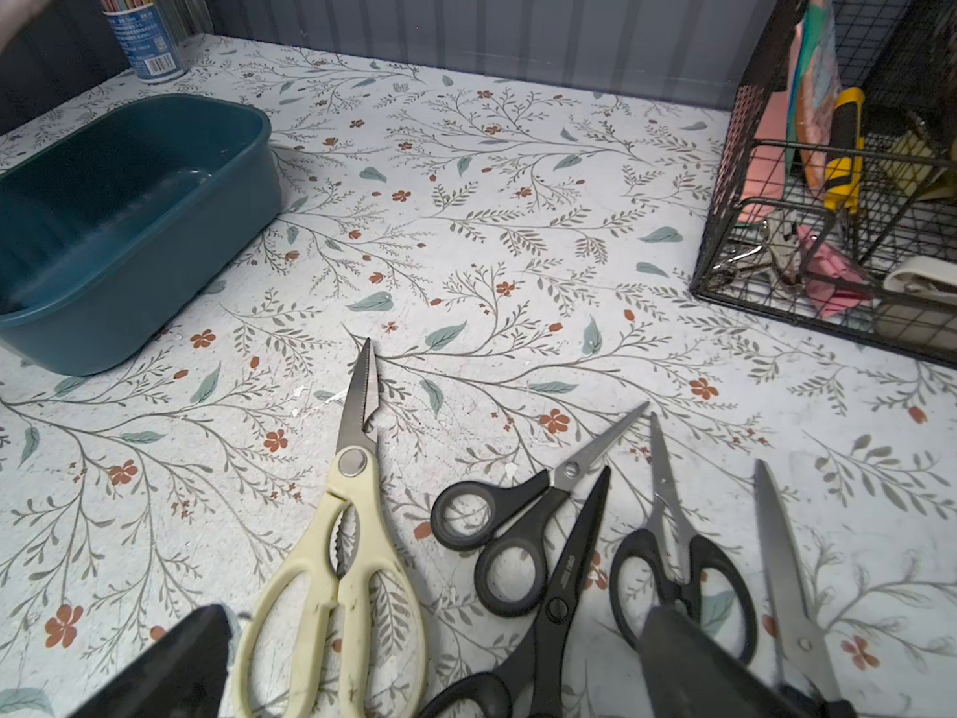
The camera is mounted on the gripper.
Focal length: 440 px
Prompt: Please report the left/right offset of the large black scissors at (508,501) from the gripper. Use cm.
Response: right 3.3

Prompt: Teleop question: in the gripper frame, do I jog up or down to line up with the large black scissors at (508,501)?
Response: down

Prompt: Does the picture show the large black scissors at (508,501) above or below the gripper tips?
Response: above

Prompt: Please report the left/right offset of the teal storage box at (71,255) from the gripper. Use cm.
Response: left 31.3

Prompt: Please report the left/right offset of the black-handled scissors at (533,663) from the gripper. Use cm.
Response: right 3.9

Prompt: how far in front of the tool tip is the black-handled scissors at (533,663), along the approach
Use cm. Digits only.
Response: 5.3

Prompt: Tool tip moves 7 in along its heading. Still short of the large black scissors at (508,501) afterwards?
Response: no

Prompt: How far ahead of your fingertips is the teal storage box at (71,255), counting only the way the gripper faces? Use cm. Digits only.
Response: 30.7

